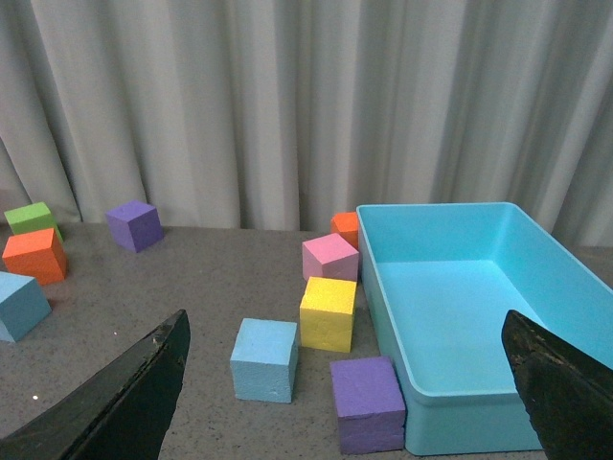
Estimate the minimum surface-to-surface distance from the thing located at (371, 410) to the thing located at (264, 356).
39mm
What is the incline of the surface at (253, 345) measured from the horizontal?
2 degrees
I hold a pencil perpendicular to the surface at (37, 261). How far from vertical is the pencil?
88 degrees
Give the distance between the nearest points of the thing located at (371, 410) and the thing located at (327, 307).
62mm
